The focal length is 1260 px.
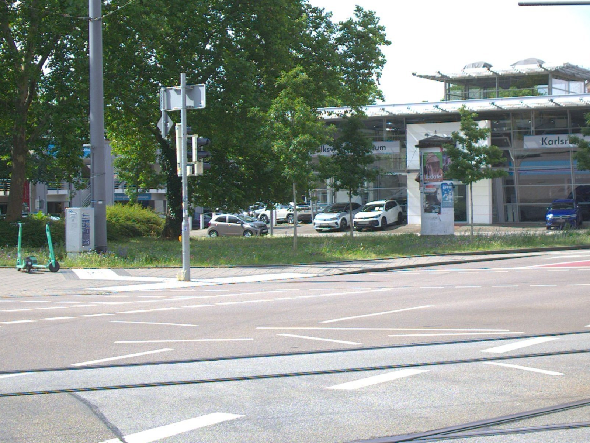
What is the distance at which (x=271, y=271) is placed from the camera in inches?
1210

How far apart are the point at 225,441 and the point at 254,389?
2357 mm

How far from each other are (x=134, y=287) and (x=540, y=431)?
18340mm

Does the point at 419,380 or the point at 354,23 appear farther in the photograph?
the point at 354,23

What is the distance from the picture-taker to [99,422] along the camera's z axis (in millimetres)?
8952

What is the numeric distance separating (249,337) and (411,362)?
281 centimetres

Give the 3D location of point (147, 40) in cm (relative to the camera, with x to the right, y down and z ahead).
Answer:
(-592, -719, 5064)

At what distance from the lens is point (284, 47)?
162 ft

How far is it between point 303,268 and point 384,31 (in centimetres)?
2504

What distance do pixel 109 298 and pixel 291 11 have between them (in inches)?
1109

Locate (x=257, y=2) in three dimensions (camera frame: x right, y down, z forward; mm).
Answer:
(-1459, -8484, 49214)

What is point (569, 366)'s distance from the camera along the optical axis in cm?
1155

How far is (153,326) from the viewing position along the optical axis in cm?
1595

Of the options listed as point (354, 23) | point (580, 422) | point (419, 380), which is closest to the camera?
point (580, 422)

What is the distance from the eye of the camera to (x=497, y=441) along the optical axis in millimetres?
8071

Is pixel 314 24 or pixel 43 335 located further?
pixel 314 24

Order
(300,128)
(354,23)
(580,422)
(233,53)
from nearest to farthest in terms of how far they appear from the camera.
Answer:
(580,422) → (300,128) → (233,53) → (354,23)

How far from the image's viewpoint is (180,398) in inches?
395

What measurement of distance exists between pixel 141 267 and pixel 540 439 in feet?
77.3

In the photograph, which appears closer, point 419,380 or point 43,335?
point 419,380

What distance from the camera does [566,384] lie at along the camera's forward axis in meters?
10.5

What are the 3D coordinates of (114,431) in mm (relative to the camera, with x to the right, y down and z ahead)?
(-1216, 1405, 8529)

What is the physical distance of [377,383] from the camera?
35.1 feet
